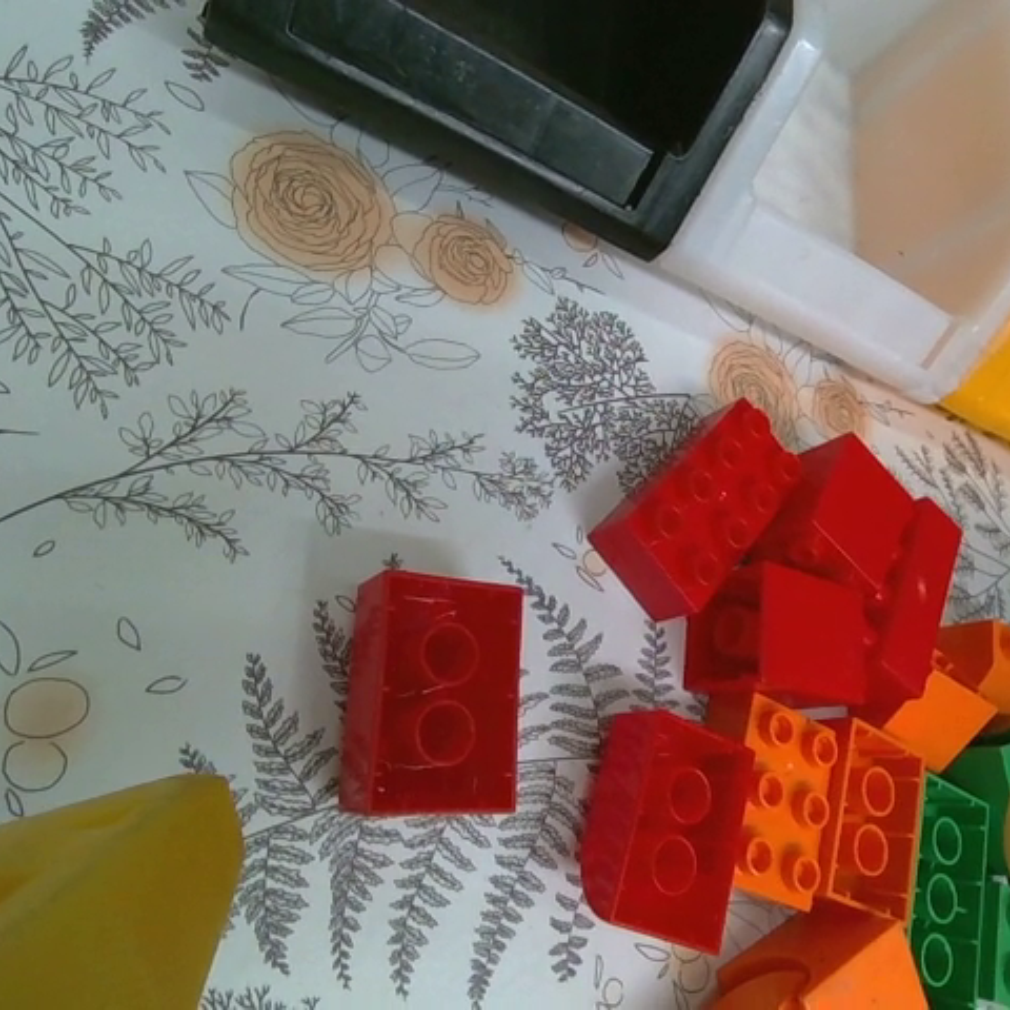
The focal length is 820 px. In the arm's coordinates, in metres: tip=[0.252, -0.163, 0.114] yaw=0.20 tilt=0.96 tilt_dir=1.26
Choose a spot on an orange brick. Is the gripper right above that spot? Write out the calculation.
Orange brick: at (794, 748)
Spot straight below the gripper: (387, 807)
Gap right in the image ≈ 0.111 m
Gap up in the image ≈ 0.013 m
Image right, in the arm's axes = (cos(yaw), sin(yaw)) = (cos(0.20), sin(0.20)) = (0.980, 0.199)
Image up, in the arm's axes = (-sin(yaw), cos(yaw)) = (-0.199, 0.980)
Move = gap right · image right + gap up · image up = 0.111 · (0.980, 0.199) + 0.013 · (-0.199, 0.980) = (0.106, 0.035) m
New position = tip + move = (0.252, -0.163) + (0.106, 0.035) = (0.358, -0.128) m
Length of the move = √(0.106² + 0.035²) = 0.112 m
Lined up (within 0.02 m)? 0.112 ≥ 0.02, so no
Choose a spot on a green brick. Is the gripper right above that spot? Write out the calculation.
Green brick: at (985, 769)
Spot straight below the gripper: (387, 807)
Gap right in the image ≈ 0.187 m
Gap up in the image ≈ 0.008 m
Image right, in the arm's axes = (cos(yaw), sin(yaw)) = (cos(0.20), sin(0.20)) = (0.980, 0.199)
Image up, in the arm's axes = (-sin(yaw), cos(yaw)) = (-0.199, 0.980)
Move = gap right · image right + gap up · image up = 0.187 · (0.980, 0.199) + 0.008 · (-0.199, 0.980) = (0.182, 0.045) m
New position = tip + move = (0.252, -0.163) + (0.182, 0.045) = (0.434, -0.118) m
Length of the move = √(0.182² + 0.045²) = 0.187 m
Lined up (within 0.02 m)? 0.187 ≥ 0.02, so no
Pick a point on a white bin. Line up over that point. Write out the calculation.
White bin: at (878, 211)
Spot straight below the gripper: (387, 807)
Gap right in the image ≈ 0.182 m
Gap up in the image ≈ 0.219 m
Image right, in the arm's axes = (cos(yaw), sin(yaw)) = (cos(0.20), sin(0.20)) = (0.980, 0.199)
Image up, in the arm's axes = (-sin(yaw), cos(yaw)) = (-0.199, 0.980)
Move = gap right · image right + gap up · image up = 0.182 · (0.980, 0.199) + 0.219 · (-0.199, 0.980) = (0.135, 0.251) m
New position = tip + move = (0.252, -0.163) + (0.135, 0.251) = (0.387, 0.088) m
Length of the move = √(0.135² + 0.251²) = 0.285 m
Lined up already (within 0.02 m)? 0.285 ≥ 0.02, so no
